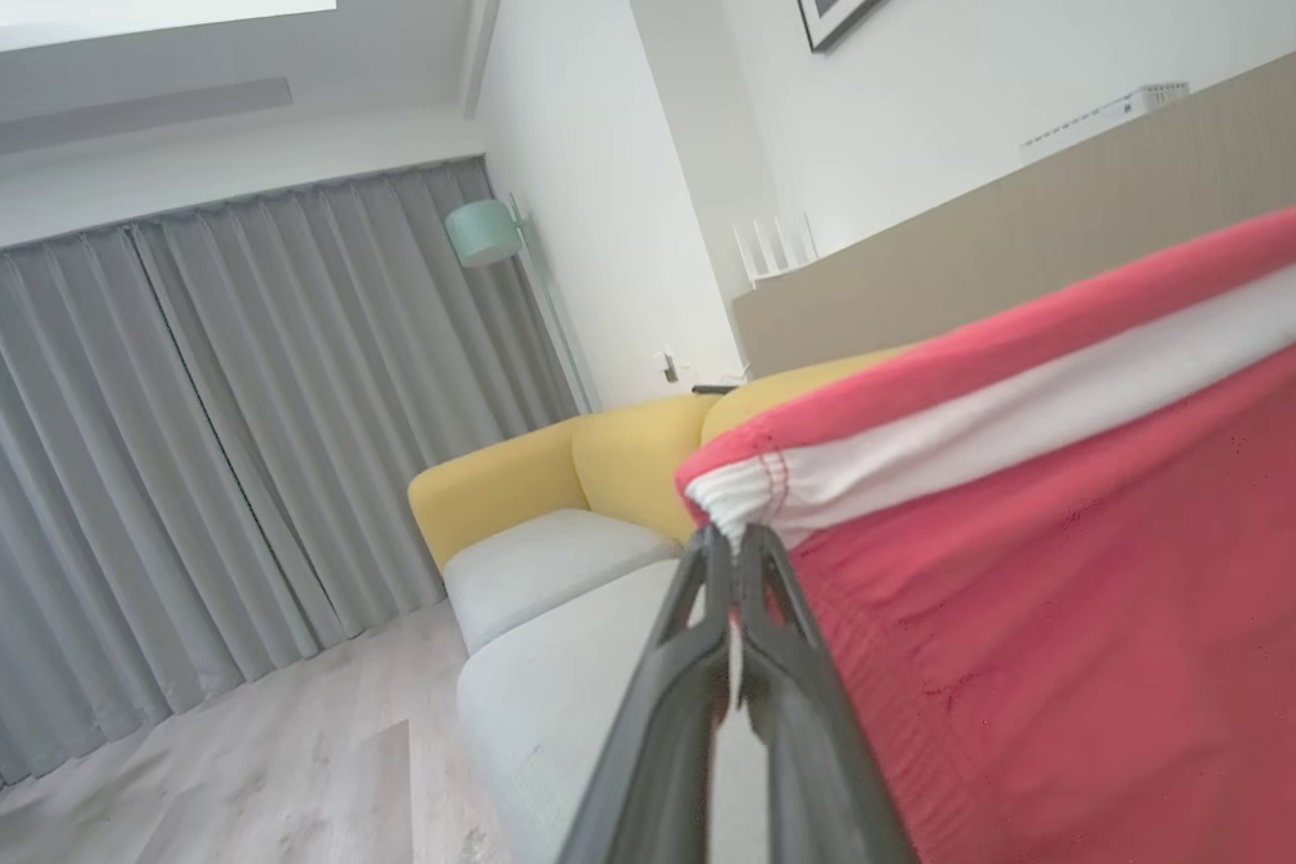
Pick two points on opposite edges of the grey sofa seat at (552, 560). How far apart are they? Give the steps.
True size ≈ 55.1 cm
Opposite edges: (453, 609), (629, 523)
Apparent size = √((629 - 453)² + (609 - 523)²) = 196 px
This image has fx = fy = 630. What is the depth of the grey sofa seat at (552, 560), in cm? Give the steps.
Depth = focal length · true size / apparent size = 630 · 55.1 / 196 = 177.1 cm
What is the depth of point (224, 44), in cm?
215.4
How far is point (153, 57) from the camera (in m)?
2.080
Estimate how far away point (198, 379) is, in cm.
269.7
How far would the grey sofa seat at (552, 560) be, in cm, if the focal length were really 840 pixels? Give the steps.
Depth = focal length · true size / apparent size = 840 · 55.1 / 196 = 236.1 cm
